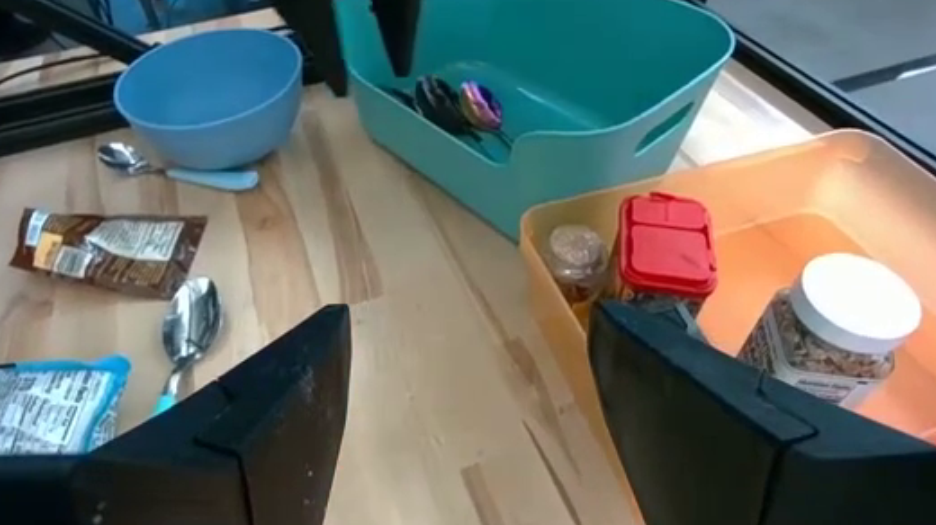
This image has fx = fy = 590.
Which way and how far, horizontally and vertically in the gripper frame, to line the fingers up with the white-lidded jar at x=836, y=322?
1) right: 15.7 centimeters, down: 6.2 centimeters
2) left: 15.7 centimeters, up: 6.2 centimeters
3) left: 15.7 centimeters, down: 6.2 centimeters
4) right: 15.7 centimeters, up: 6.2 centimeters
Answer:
1) right: 15.7 centimeters, down: 6.2 centimeters
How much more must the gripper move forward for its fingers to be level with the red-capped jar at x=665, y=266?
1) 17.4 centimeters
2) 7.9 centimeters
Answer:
1) 17.4 centimeters
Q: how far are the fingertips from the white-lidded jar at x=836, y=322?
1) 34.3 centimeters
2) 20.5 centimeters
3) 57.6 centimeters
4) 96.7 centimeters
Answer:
2) 20.5 centimeters
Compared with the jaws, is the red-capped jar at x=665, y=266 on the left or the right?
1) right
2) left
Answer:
1) right
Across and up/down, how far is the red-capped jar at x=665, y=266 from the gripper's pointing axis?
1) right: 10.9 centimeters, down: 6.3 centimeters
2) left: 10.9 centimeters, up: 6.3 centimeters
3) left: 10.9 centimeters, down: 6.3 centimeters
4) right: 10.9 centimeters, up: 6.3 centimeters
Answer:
1) right: 10.9 centimeters, down: 6.3 centimeters
